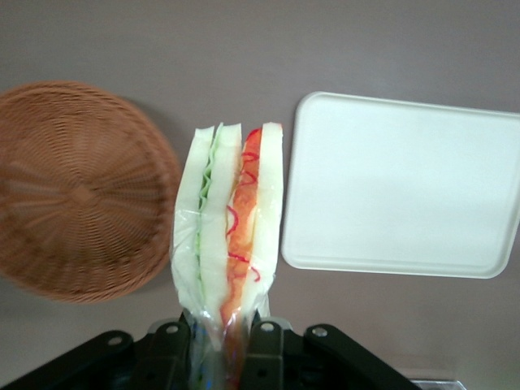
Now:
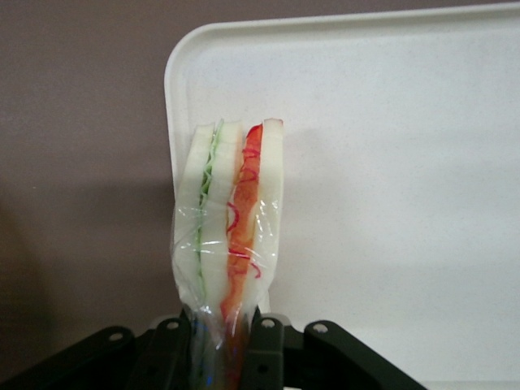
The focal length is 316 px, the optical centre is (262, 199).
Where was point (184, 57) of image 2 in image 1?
[306, 101]
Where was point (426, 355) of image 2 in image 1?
[386, 249]
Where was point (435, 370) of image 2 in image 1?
[388, 256]
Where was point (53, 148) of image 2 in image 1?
hidden
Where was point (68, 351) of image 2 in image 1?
on the gripper
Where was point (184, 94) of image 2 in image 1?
[302, 117]
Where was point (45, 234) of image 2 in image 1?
hidden
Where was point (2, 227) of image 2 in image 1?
hidden
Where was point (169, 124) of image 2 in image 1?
[294, 130]
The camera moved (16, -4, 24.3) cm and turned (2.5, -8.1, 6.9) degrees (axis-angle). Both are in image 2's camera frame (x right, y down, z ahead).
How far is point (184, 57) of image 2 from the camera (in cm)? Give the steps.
Match in image 1: (306, 101)
Lens distortion: small
Corrected for the turn = (306, 101) rotated by (-2.5, 8.1, -6.9) degrees = (340, 106)
Parallax in x = 340 - 184 = 156 px
Pixels from centre = 340 - 262 = 78 px
Depth = (focal length * move right - pixels from centre * move ahead) / parallax = (316 * 16 - 78 * 24.3) / 156 = (5056 - 1895.4) / 156 = 3160.6 / 156 = 20.3 cm
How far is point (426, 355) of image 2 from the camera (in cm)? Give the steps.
Match in image 1: (386, 249)
Lens distortion: small
Corrected for the turn = (386, 249) rotated by (-2.5, 8.1, -6.9) degrees = (449, 248)
Parallax in y = 248 - 355 = -107 px
Pixels from centre = 248 - 199 = 49 px
Depth = (focal length * move down - pixels from centre * move ahead) / parallax = (316 * (-4) - 49 * 24.3) / (-107) = (-1264 - 1190.7) / (-107) = -2454.7 / (-107) = 22.9 cm
